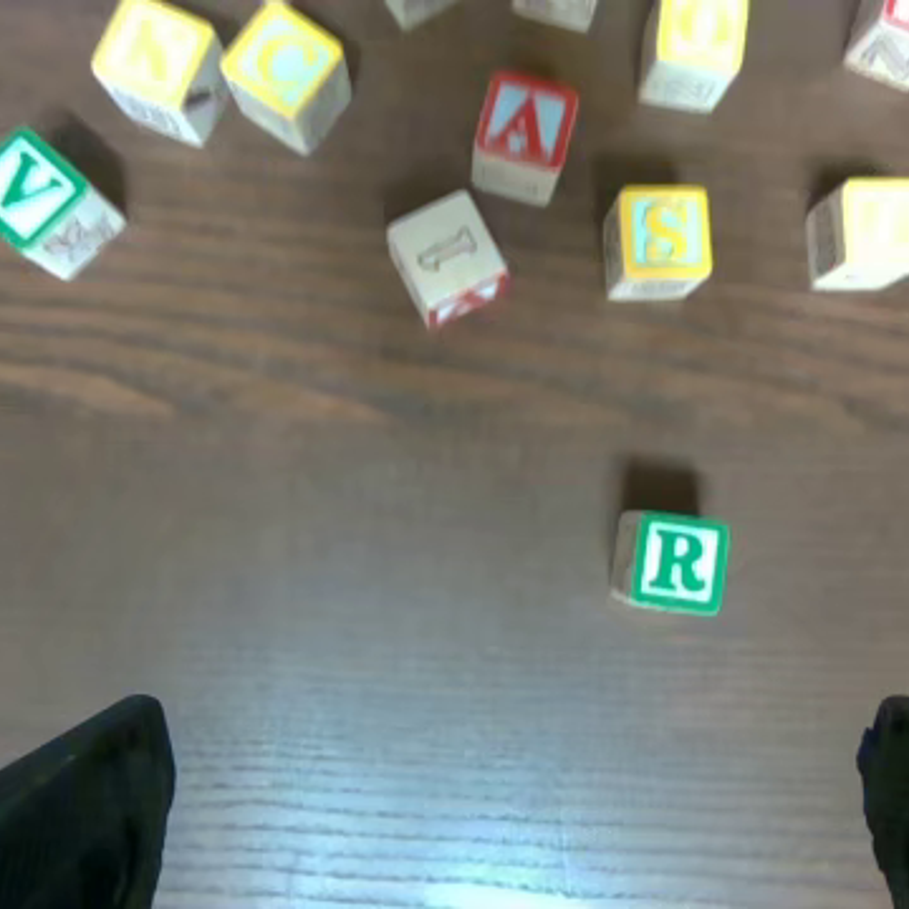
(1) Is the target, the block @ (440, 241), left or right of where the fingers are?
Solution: Confirmed: left.
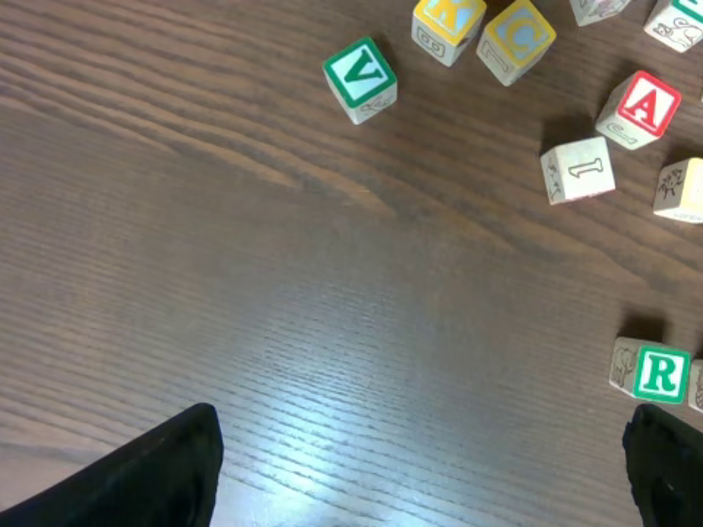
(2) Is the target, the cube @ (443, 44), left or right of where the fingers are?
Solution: Confirmed: right.
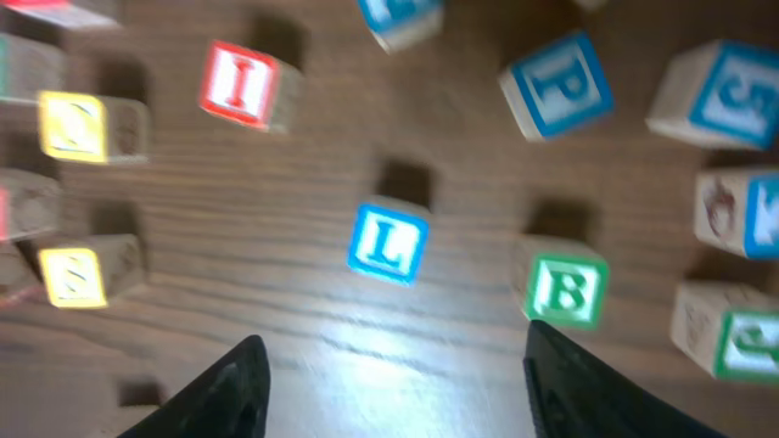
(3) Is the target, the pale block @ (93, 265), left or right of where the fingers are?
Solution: Confirmed: left.
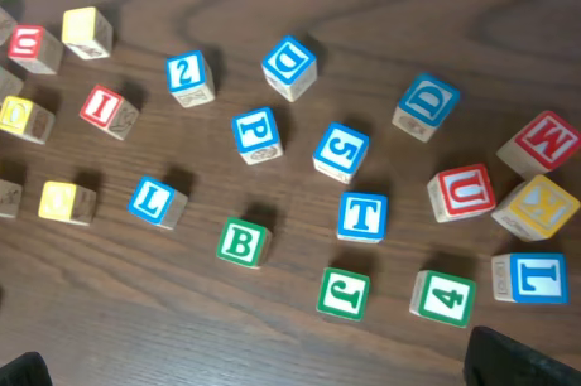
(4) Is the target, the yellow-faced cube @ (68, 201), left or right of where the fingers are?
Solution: Confirmed: left.
